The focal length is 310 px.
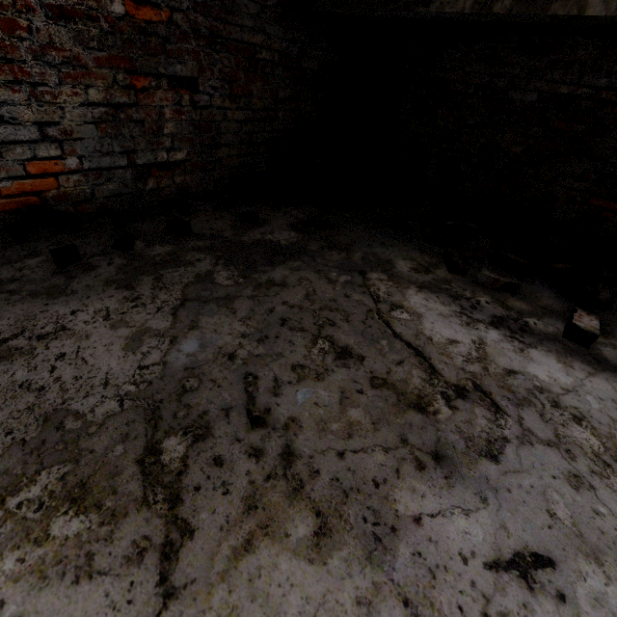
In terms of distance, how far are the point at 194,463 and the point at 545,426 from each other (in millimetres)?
1346

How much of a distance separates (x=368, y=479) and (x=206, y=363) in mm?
761

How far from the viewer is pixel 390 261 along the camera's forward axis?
2.28 metres

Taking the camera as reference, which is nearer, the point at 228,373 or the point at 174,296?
the point at 228,373

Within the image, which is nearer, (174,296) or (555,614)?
(555,614)

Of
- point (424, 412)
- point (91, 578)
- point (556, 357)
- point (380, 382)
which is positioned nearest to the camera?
point (91, 578)

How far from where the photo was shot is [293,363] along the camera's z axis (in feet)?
4.45

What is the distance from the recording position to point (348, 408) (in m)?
1.21

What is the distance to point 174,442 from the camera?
102 cm

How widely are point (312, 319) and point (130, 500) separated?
3.40 ft

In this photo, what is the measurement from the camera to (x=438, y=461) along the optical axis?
1.07 metres

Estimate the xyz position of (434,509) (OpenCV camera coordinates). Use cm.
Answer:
(39, 62, 95)

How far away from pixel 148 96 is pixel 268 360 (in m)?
2.19

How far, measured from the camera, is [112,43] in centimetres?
194

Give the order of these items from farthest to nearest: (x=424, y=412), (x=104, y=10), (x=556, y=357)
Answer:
(x=104, y=10) > (x=556, y=357) > (x=424, y=412)

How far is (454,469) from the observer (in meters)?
1.06

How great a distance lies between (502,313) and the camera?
189 centimetres

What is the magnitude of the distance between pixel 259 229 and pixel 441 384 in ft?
5.73

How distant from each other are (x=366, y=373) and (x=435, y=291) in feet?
3.11

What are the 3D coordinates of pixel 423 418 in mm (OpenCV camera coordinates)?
(451, 432, 1208)

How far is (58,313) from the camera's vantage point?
143 cm

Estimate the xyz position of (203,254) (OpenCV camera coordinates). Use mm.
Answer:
(-687, -352, 2027)

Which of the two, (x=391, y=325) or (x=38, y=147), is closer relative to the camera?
(x=391, y=325)
